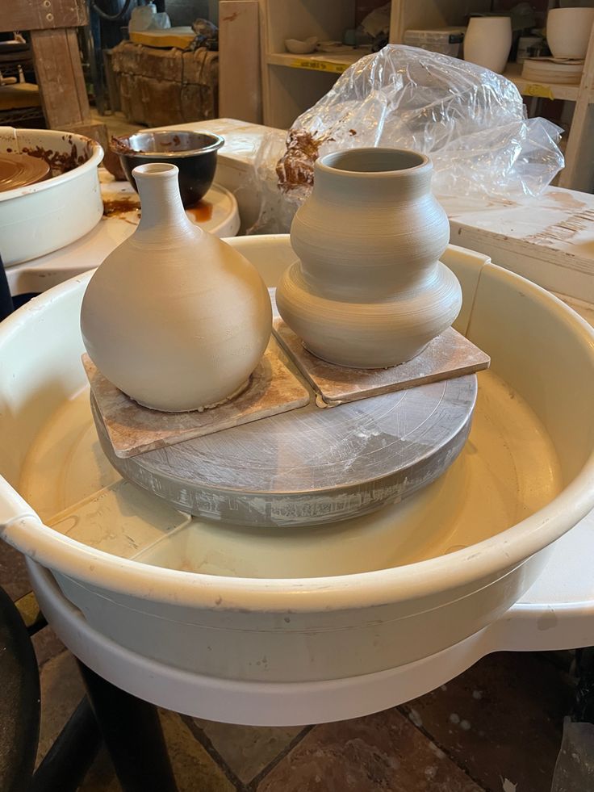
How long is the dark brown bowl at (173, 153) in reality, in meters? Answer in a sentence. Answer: At full length, the dark brown bowl at (173, 153) measures close to 0.156 metres.
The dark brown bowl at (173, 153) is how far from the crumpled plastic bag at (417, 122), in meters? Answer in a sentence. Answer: A straight line from the crumpled plastic bag at (417, 122) to the dark brown bowl at (173, 153) would be 0.335 metres long.
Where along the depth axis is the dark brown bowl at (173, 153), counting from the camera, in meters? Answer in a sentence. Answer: Relative to the camera, the dark brown bowl at (173, 153) sits at a depth of 1.110 metres.
